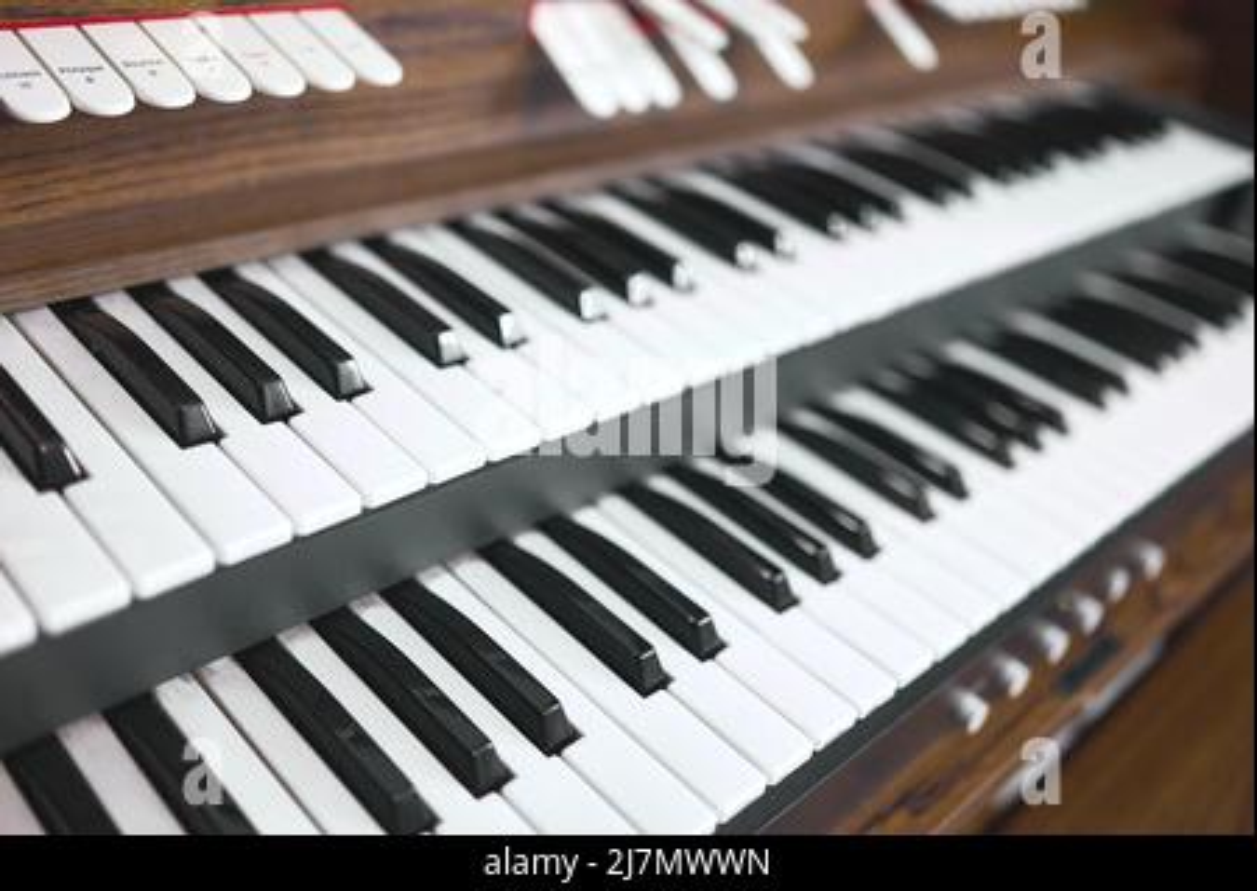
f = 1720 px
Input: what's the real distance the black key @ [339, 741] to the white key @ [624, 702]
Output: approx. 82 millimetres
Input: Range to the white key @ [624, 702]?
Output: approx. 482 millimetres
